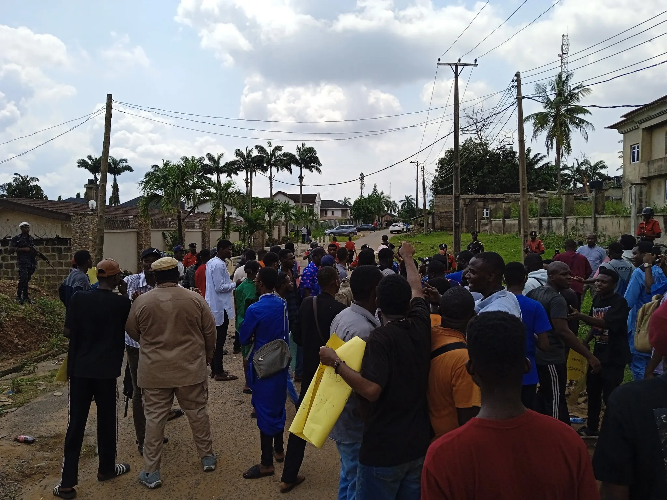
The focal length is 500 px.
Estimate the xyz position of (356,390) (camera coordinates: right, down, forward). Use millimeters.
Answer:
(116, 709, 2537)

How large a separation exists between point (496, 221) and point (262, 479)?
93.0 feet

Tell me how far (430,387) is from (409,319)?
372 millimetres

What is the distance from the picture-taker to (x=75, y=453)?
14.0ft

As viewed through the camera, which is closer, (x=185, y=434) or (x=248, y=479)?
(x=248, y=479)

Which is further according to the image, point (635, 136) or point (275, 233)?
point (275, 233)

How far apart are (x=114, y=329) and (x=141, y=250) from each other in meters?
17.7

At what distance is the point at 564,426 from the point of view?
5.63ft

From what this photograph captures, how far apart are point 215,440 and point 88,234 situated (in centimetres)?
1349

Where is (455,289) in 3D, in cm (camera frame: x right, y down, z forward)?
(71, 23, 294)

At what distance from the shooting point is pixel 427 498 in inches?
64.8

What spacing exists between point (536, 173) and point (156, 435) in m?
50.0

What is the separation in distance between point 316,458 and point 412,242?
96.7 feet

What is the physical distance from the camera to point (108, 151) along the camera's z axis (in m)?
15.3

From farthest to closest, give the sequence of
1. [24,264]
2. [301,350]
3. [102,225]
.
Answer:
[102,225]
[24,264]
[301,350]

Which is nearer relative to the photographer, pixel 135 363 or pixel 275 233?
pixel 135 363

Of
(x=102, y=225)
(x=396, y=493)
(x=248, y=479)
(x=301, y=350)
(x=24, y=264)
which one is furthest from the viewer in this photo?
(x=102, y=225)

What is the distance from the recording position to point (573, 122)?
119ft

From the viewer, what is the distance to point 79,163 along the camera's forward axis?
60.2m

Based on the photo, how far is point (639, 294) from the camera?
18.6 ft

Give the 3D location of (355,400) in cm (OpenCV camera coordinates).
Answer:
(13, 91, 304)

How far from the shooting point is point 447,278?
619 cm

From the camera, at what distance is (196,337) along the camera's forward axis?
440cm
